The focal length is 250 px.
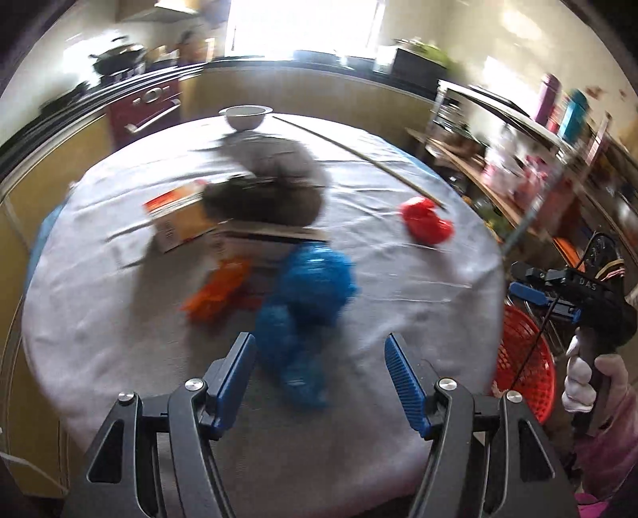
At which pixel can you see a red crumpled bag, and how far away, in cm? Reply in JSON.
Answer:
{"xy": [427, 219], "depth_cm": 30.8}

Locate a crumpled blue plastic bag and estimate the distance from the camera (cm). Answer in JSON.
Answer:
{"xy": [307, 303], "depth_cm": 17.9}

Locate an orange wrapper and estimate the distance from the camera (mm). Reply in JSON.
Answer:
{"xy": [219, 291], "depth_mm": 202}

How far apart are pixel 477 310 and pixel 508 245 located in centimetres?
48.6

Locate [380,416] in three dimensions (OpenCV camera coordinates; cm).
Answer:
(5.2, 12.1, 17.6)

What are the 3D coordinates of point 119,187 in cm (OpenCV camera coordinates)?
(-36.3, -15.8, 31.5)

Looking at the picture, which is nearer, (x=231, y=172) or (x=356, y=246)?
(x=356, y=246)

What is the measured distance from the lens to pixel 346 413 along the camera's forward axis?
175 millimetres

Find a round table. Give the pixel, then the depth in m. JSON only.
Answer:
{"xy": [399, 287], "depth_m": 0.271}

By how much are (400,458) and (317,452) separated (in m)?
0.070

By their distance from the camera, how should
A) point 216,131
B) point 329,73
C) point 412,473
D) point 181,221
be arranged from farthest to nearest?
point 329,73
point 216,131
point 181,221
point 412,473

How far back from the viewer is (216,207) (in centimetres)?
21.0

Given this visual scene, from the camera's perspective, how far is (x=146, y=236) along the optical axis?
10.05 inches

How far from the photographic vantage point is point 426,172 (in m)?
0.487

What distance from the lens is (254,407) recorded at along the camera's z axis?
167mm

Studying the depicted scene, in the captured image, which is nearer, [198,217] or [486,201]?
[198,217]

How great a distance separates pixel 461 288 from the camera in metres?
0.285

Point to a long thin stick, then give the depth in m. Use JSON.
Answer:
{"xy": [359, 155], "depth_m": 0.498}

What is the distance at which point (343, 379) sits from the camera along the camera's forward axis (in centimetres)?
19.4

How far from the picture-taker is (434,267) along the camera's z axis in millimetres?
304

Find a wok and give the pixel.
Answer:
(116, 56)

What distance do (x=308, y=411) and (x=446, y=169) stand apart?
1.326 metres

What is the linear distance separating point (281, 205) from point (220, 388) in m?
0.178
